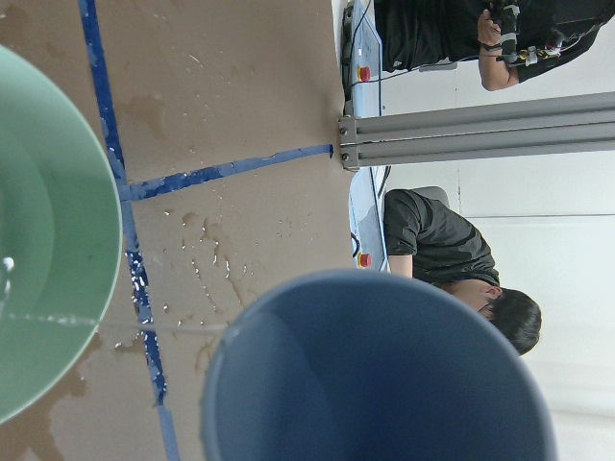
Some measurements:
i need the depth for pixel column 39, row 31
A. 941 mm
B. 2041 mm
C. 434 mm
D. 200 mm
D
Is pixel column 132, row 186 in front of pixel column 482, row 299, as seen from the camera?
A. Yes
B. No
A
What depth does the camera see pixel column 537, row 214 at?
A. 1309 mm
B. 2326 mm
B
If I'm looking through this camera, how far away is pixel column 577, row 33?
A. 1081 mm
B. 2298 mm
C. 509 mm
A
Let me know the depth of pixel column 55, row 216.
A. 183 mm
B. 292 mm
A
